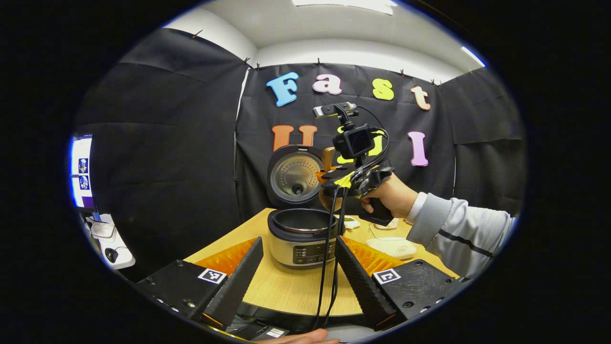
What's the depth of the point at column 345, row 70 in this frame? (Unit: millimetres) Its depth is about 925 millimetres.
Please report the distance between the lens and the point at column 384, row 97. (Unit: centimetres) 90.0 centimetres or so.
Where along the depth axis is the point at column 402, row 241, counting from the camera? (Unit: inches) Roughly 16.6 inches from the viewpoint.
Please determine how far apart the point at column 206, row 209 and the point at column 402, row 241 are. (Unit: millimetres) approx 1060 millimetres
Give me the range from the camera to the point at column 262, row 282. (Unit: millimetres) 284 millimetres from the camera.
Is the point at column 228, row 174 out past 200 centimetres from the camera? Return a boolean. false
